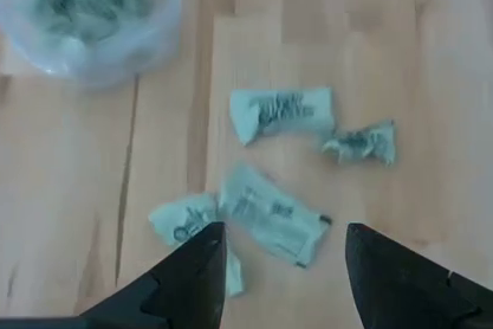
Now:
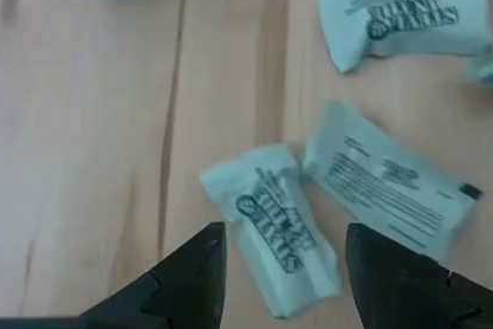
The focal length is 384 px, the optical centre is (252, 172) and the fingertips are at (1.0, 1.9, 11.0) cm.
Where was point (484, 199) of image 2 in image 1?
[333, 224]
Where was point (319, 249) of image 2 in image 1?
[230, 261]
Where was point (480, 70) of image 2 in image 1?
[324, 145]
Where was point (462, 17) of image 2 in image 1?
[316, 112]
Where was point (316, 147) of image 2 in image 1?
[227, 194]
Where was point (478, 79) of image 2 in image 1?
[323, 150]
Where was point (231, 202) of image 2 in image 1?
[170, 232]
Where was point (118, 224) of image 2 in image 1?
[85, 254]
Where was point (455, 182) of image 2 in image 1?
[316, 215]
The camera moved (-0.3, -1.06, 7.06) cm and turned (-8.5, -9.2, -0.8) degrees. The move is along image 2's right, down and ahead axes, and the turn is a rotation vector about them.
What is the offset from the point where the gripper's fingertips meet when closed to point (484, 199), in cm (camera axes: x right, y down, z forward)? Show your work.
Match in image 1: (333, 224)
Lens distortion: small
With the camera's turn undone = (333, 224) rotated by (8.5, 9.2, 0.8) degrees = (399, 169)
Disparity in x = 399 − 484 = -85 px
Pixels from centre = 399 − 252 = 147 px
Depth = (focal length × move right − pixels from centre × move ahead) ÷ disparity = (384 × (-0.3) − 147 × 7.06) ÷ (-85) = (-115.2 − 1037.82) ÷ (-85) = -1153.02 ÷ (-85) = 13.6 cm
Right of the camera = (x − centre x) × depth ÷ focal length = (484 − 252) × 13.6 ÷ 384 = 8.2 cm
Down from the camera = (y − centre y) × depth ÷ focal length = (199 − 172) × 13.6 ÷ 384 = 1.0 cm
From the fingertips = (right, down, depth) − fingertips = (8.2, 1.0, 13.6) − (1.0, 1.9, 11.0) = (7.2, -0.9, 2.6) cm
If I closed now, would that point be between the fingertips? no
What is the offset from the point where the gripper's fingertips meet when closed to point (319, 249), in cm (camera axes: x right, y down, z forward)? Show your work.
Match in image 1: (230, 261)
Lens distortion: small
With the camera's turn undone = (230, 261) rotated by (8.5, 9.2, 0.8) degrees = (291, 203)
Disparity in y = 203 − 249 = -46 px
Pixels from centre = 203 − 172 = 31 px
Depth = (focal length × move down − pixels from centre × move ahead) ÷ disparity = (384 × (-1.06) − 31 × 7.06) ÷ (-46) = (-407.04 − 218.86) ÷ (-46) = -625.9 ÷ (-46) = 13.6 cm
Right of the camera = (x − centre x) × depth ÷ focal length = (319 − 252) × 13.6 ÷ 384 = 2.4 cm
Down from the camera = (y − centre y) × depth ÷ focal length = (249 − 172) × 13.6 ÷ 384 = 2.7 cm
From the fingertips = (right, down, depth) − fingertips = (2.4, 2.7, 13.6) − (1.0, 1.9, 11.0) = (1.4, 0.8, 2.6) cm
If I closed now, would that point be between the fingertips? no
